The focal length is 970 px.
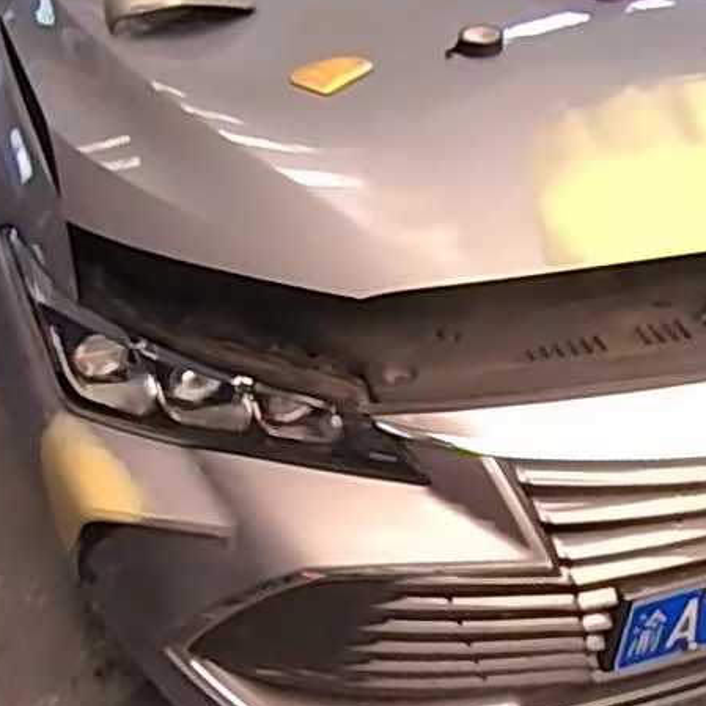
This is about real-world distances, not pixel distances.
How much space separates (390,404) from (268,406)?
158mm

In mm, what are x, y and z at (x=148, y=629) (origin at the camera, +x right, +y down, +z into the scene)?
(-290, 393, 1368)

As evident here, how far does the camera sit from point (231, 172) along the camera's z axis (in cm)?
113.5

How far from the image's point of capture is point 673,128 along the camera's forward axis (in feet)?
3.578

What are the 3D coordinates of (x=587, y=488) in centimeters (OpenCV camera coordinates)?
(27.5, 15.9, 113.6)

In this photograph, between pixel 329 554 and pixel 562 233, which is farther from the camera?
pixel 329 554

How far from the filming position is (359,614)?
1186 millimetres

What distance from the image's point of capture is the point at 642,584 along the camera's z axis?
1.191m

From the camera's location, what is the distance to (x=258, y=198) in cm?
109.9

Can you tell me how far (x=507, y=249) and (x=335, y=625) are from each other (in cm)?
52.5

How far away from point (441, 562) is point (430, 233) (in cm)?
37.6

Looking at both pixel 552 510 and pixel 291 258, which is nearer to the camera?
pixel 291 258

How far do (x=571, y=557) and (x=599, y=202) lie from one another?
0.415 m

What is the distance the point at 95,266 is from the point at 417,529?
519 mm

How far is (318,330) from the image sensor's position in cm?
118.9

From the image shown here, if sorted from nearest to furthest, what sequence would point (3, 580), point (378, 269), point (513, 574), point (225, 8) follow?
point (378, 269)
point (513, 574)
point (225, 8)
point (3, 580)

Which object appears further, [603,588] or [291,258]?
[603,588]

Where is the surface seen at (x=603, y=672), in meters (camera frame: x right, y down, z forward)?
(0.334, 0.427, 1.283)

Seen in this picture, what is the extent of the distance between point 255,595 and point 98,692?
72.3cm

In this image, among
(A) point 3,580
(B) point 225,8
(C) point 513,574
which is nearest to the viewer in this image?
(C) point 513,574

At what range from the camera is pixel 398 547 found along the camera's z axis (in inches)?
44.28

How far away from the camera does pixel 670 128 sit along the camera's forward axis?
42.89 inches

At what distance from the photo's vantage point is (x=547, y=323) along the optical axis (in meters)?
1.229
